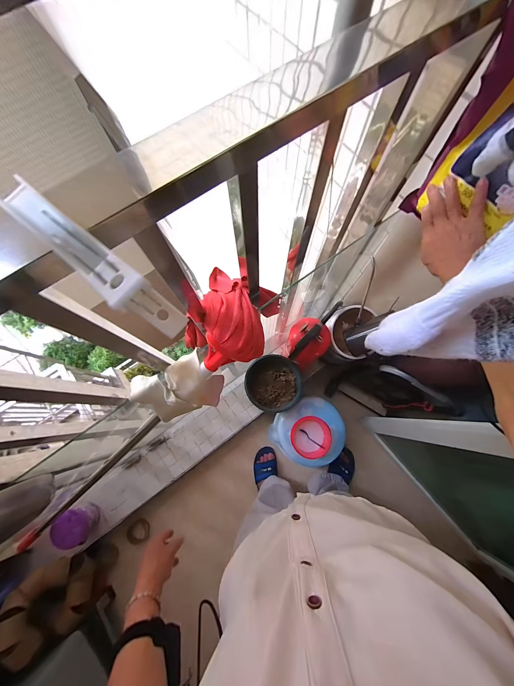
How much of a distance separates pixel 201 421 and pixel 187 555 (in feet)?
2.05

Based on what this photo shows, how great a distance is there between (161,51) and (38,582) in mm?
1824

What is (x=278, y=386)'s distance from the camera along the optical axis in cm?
106.5

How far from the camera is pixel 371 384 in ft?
4.06

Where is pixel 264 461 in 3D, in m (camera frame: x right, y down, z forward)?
(0.036, 0.574, 1.225)

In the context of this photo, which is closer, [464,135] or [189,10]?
[464,135]

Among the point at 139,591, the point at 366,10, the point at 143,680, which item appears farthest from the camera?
the point at 139,591

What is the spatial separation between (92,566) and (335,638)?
1325mm

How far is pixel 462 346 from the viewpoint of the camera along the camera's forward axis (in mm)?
153

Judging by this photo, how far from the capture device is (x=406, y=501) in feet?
3.74

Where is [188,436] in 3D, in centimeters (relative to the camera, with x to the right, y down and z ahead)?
(-30.7, 41.4, 112.6)

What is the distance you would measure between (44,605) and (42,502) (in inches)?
30.83

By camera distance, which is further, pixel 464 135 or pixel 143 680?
pixel 464 135

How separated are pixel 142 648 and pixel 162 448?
0.83m

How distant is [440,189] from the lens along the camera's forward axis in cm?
44.5

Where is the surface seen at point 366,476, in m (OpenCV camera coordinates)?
(0.531, 0.647, 1.230)

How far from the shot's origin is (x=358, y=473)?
1.25m

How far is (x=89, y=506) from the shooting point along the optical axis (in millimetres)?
1037

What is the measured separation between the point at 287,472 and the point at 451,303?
49.77 inches

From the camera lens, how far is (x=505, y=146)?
8.08 inches

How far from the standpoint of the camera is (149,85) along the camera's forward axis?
0.80 meters

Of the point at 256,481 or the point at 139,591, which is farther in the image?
the point at 256,481

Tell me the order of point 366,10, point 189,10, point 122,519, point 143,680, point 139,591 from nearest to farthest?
1. point 143,680
2. point 366,10
3. point 139,591
4. point 189,10
5. point 122,519
